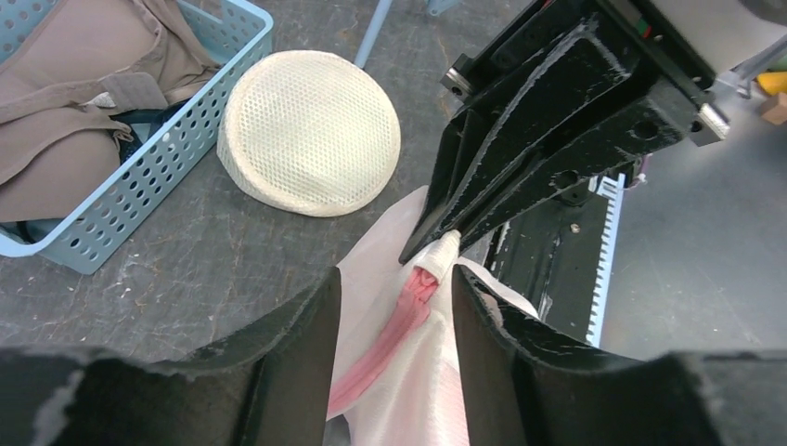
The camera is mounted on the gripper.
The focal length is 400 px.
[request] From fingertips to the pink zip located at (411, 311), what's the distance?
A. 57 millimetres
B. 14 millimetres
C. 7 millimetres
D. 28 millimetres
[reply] D
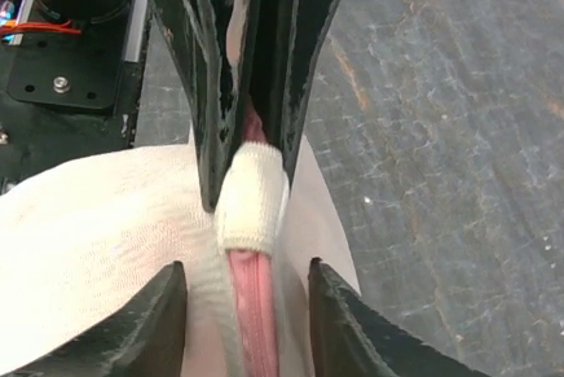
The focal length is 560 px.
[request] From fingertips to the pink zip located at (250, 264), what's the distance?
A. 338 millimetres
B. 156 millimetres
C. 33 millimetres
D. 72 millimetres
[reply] C
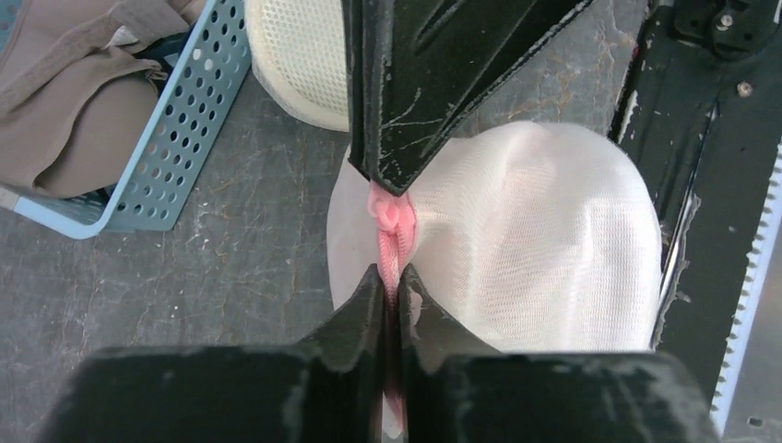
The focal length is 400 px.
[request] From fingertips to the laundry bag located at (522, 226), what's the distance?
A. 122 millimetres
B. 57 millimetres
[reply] B
